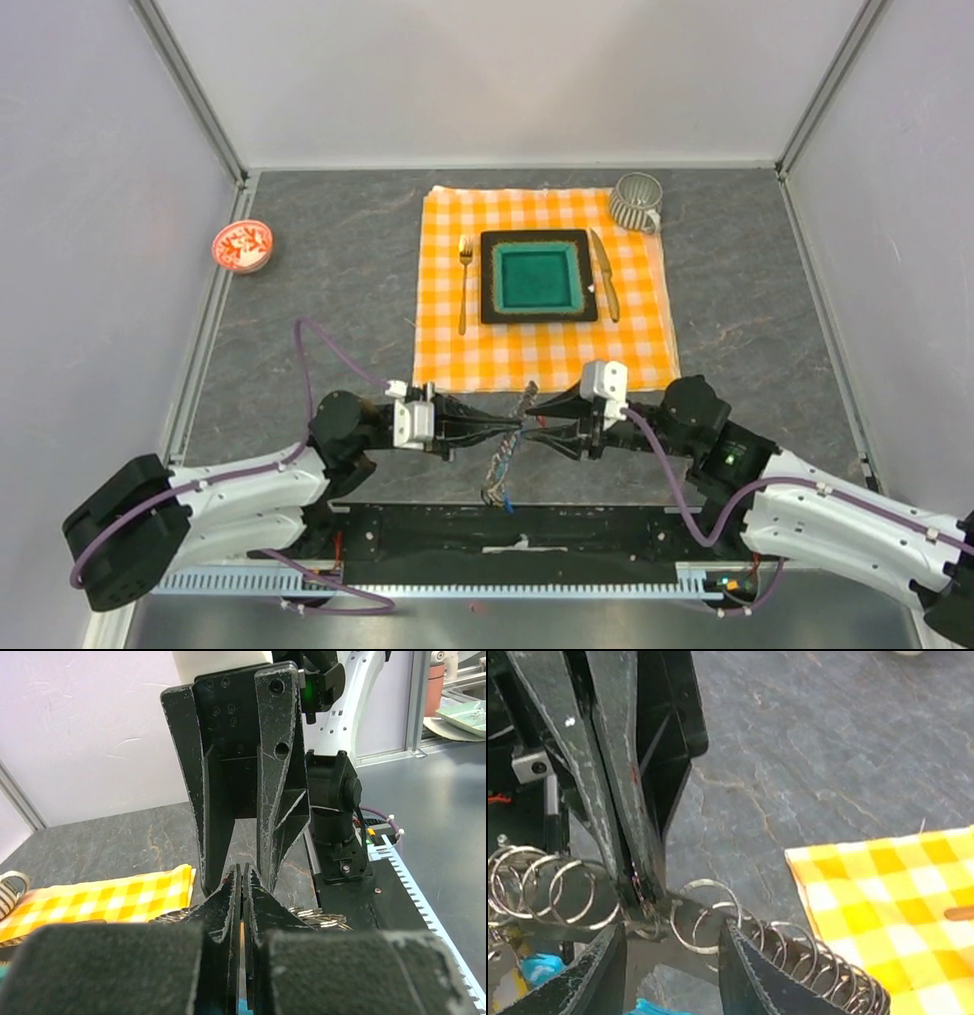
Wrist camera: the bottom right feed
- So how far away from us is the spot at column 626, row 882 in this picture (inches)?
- It's 5.3 inches away.
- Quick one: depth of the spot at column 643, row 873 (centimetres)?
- Its depth is about 13.5 centimetres.
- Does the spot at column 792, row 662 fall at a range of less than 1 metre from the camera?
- yep
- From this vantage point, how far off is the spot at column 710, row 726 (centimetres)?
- Estimated at 56.1 centimetres.
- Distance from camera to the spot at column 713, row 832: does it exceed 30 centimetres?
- yep
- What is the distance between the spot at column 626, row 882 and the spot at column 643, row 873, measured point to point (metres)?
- Somewhere around 0.005 metres.
